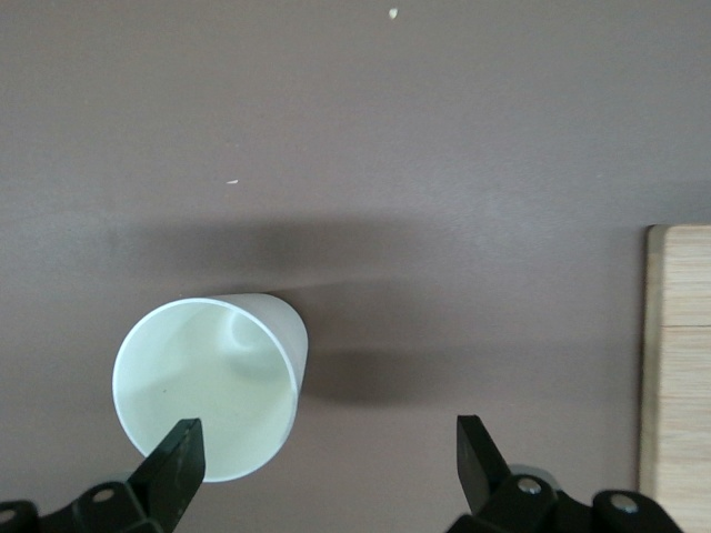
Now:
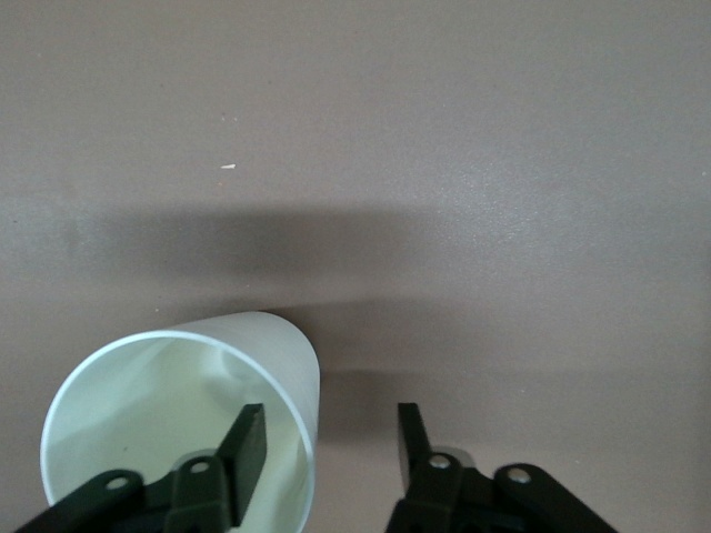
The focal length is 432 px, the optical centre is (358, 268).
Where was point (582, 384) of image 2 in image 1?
[514, 343]
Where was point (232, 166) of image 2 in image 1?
[235, 181]
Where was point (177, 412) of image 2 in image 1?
[199, 371]
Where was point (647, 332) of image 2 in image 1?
[562, 300]
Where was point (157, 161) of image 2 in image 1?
[177, 180]
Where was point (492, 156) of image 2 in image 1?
[436, 167]
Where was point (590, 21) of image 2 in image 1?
[507, 61]
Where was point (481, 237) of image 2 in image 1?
[430, 230]
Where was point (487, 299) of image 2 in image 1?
[436, 278]
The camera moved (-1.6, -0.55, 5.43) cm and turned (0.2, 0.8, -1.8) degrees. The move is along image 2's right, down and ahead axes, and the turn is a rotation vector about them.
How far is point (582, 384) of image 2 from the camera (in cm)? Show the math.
In image 1: (514, 343)
Lens distortion: small
Without the rotation = (514, 343) rotated by (-0.2, -0.8, 1.8) degrees = (505, 349)
Disparity in x = 505 − 582 = -77 px
Pixels from centre = 505 − 358 = 147 px
Depth = (focal length × move right − pixels from centre × move ahead) / disparity = (432 × (-1.6) − 147 × 5.43) / (-77) = (-691.2 − 798.21) / (-77) = -1489.41 / (-77) = 19.3 cm
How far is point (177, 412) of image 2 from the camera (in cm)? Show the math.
In image 1: (199, 371)
Lens distortion: small
Without the rotation = (199, 371) rotated by (-0.2, -0.8, 1.8) degrees = (189, 368)
Disparity in y = 368 − 412 = -44 px
Pixels from centre = 368 − 268 = 100 px
Depth = (focal length × move down − pixels from centre × move ahead) / disparity = (432 × (-0.55) − 100 × 5.43) / (-44) = (-237.6 − 543) / (-44) = -780.6 / (-44) = 17.7 cm
